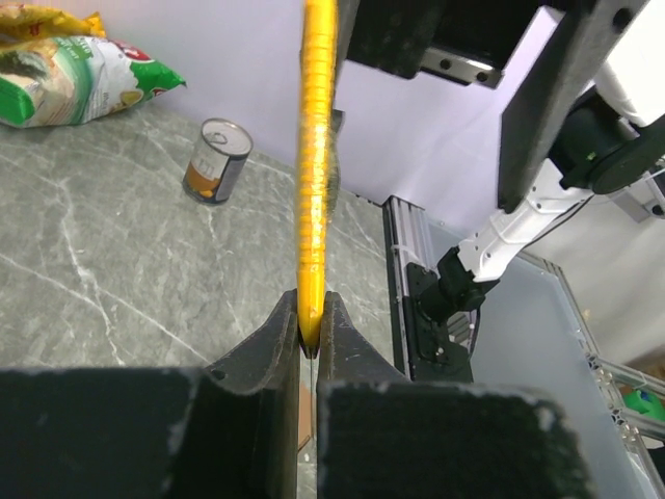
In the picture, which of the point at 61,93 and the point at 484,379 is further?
the point at 484,379

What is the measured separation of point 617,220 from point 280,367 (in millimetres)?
1227

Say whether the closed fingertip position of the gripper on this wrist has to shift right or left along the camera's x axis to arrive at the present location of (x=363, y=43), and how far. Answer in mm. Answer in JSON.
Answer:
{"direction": "right", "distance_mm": 22}

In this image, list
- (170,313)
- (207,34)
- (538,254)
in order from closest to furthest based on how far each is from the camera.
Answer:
1. (170,313)
2. (207,34)
3. (538,254)

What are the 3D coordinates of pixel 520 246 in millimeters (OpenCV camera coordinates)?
(256, -7, 549)

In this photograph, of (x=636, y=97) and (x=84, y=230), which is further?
(x=84, y=230)

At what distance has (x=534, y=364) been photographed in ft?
2.604

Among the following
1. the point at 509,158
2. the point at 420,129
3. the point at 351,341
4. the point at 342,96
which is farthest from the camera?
the point at 420,129

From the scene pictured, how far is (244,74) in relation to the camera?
2.330ft

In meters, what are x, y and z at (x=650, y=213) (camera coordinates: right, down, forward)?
(0.733, -0.088, 0.921)

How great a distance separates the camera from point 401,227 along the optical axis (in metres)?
0.847

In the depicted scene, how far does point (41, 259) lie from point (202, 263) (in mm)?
181

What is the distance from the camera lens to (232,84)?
2.375 ft

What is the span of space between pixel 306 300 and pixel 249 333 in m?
0.429

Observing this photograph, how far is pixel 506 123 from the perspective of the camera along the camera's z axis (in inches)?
7.41

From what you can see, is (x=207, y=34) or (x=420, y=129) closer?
(x=207, y=34)

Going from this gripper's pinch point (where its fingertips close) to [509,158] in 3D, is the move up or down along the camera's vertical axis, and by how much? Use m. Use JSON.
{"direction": "up", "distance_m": 0.058}

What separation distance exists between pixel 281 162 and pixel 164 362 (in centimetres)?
45.2

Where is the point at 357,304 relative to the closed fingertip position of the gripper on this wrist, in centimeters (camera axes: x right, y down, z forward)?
(4.9, 6.6, 50.4)

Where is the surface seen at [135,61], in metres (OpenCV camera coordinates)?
(-0.279, -0.271, 0.574)

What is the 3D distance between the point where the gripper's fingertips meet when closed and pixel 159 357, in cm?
36.5

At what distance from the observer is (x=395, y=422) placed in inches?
1.25

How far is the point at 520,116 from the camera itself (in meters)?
0.175

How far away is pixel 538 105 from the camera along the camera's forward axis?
0.526ft

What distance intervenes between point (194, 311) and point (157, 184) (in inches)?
8.45

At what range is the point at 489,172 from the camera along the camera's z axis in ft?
2.816

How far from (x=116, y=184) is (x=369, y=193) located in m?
0.513
